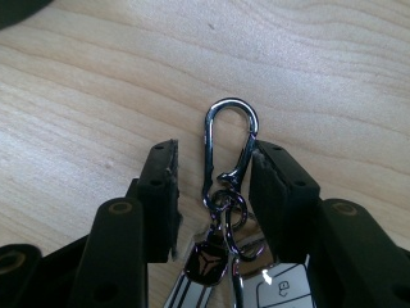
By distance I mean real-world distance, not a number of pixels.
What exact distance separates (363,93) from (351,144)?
0.022 m

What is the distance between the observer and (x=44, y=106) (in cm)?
10.8

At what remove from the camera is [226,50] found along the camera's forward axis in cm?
11.1

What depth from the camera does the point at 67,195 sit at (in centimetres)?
11.3

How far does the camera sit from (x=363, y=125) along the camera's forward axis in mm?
120

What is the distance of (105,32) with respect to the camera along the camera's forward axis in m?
0.107

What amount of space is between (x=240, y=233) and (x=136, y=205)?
0.052 meters

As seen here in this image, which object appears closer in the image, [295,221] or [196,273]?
[295,221]

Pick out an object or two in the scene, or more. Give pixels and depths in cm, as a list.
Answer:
- dangling fob (203,266): 11.1 cm
- silver carabiner clip (228,144): 11.6 cm

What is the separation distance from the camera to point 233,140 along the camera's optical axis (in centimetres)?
11.6

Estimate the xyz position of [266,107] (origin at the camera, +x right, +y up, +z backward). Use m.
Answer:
(0.025, 0.019, -0.115)

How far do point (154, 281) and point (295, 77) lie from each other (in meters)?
0.105

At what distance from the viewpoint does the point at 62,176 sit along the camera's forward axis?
112 millimetres

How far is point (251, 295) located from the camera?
10.4cm

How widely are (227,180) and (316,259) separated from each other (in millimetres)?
52

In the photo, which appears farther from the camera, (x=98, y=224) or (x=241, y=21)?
(x=241, y=21)

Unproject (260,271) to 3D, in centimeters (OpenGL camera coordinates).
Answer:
(2.1, -4.3, -10.4)
